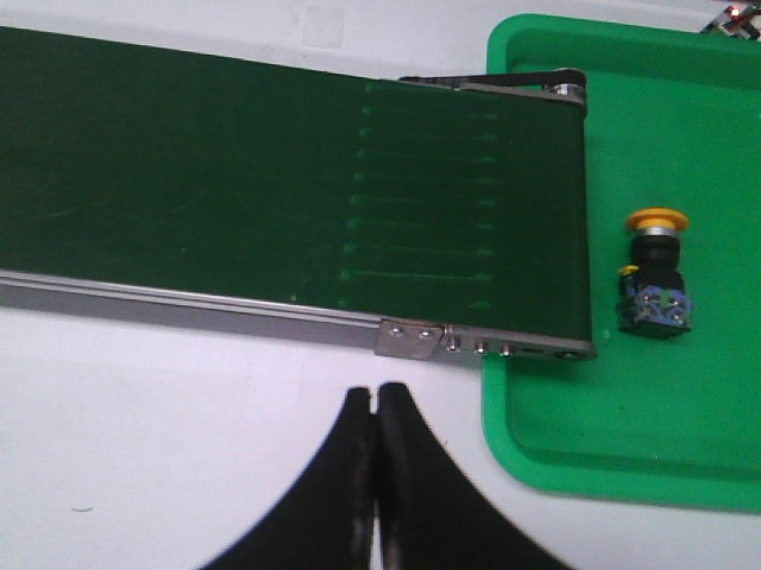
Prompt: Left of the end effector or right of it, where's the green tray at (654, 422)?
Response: right

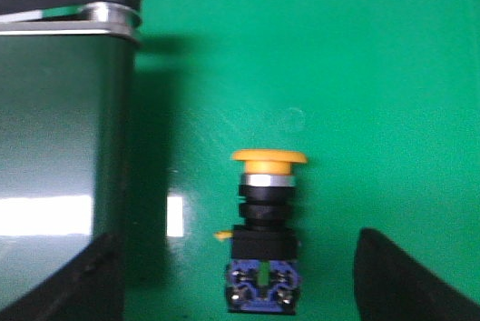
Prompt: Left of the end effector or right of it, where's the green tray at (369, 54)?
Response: right

